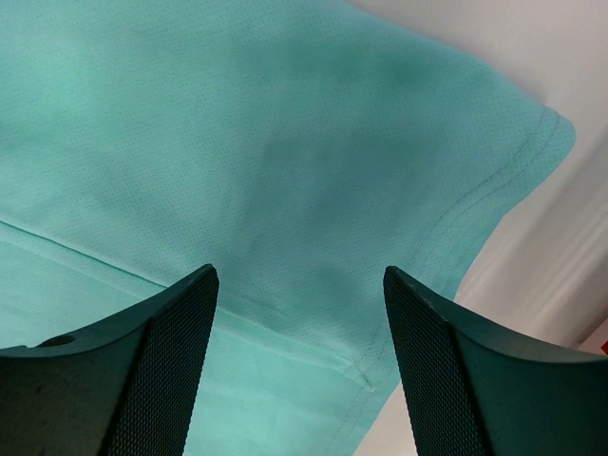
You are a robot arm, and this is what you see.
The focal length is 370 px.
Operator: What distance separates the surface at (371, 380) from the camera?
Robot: roughly 19.6 cm
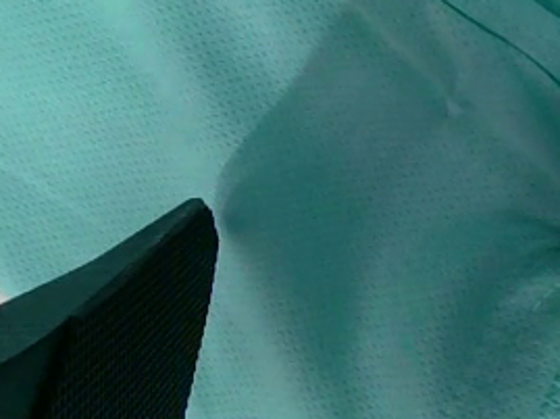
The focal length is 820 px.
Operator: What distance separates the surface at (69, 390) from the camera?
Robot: roughly 9.1 cm
